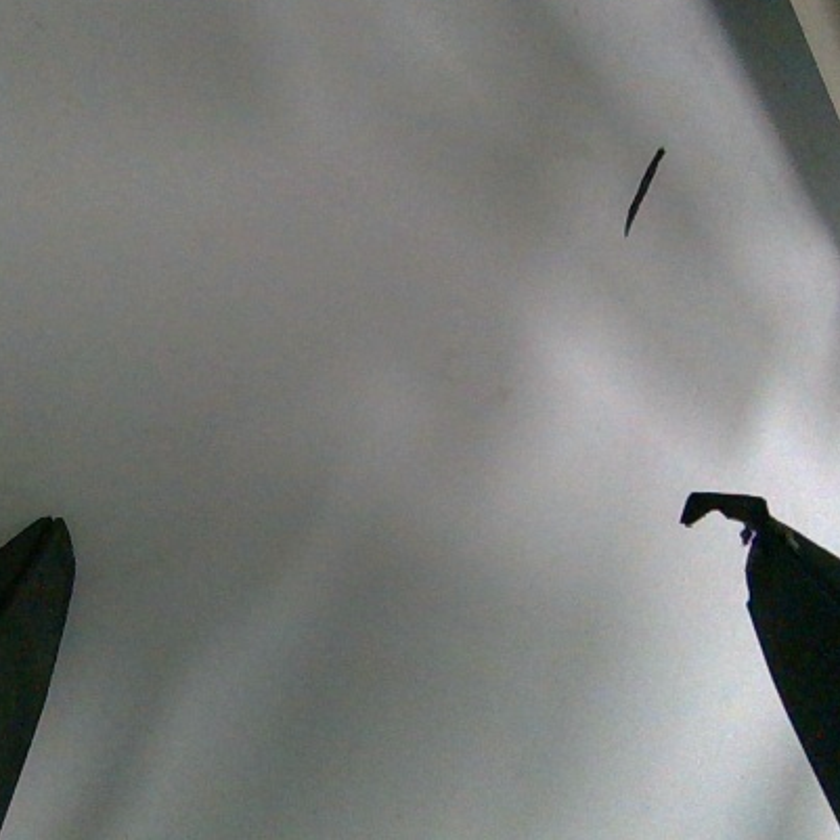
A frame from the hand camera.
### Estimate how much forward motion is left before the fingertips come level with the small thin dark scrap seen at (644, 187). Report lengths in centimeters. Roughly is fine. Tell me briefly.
I'd say 10 centimetres.

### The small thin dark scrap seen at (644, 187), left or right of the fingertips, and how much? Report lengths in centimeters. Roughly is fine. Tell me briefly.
My estimate is 6 centimetres to the right.

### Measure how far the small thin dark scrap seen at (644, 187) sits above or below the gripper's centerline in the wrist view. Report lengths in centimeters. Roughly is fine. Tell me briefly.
1 centimetre up in the wrist view.

